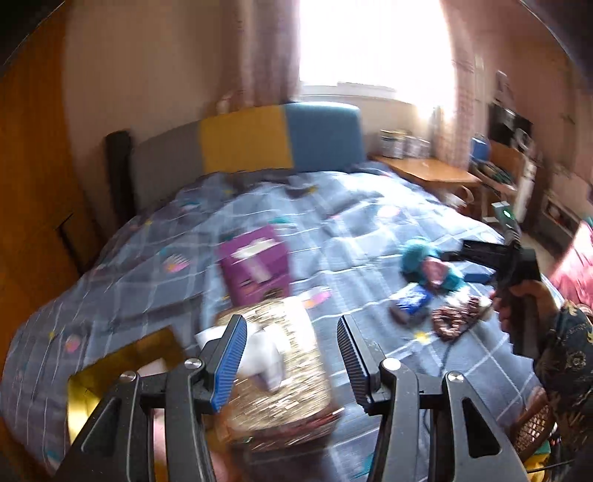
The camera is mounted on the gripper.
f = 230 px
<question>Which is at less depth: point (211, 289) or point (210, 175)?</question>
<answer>Point (211, 289).</answer>
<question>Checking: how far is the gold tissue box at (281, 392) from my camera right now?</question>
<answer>About 185 mm.</answer>
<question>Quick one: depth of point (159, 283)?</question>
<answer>About 486 mm.</answer>
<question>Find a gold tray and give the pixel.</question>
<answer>(122, 363)</answer>
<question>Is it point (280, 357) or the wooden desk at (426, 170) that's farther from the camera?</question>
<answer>The wooden desk at (426, 170).</answer>
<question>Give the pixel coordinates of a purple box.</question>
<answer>(256, 263)</answer>
